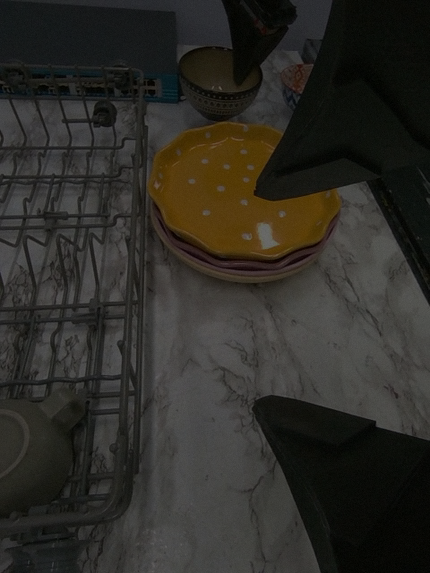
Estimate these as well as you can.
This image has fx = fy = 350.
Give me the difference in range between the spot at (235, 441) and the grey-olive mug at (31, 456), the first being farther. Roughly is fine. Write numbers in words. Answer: Seven centimetres.
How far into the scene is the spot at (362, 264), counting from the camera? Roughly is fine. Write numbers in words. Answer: Thirty-nine centimetres.
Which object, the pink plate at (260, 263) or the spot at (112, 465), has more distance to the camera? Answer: The pink plate at (260, 263).
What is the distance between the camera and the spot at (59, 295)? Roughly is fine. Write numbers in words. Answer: Thirty-three centimetres.
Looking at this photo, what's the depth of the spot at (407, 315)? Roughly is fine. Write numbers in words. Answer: Thirty-five centimetres.
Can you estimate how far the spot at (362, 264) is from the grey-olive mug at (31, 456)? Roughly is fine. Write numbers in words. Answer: Thirty-five centimetres.
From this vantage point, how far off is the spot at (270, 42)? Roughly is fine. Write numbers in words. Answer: Forty-five centimetres.
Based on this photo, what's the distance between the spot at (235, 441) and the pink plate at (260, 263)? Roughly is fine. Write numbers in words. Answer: Fifteen centimetres.
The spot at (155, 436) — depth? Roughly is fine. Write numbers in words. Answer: Twenty-seven centimetres.
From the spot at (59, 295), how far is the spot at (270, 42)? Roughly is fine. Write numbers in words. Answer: Forty-one centimetres.
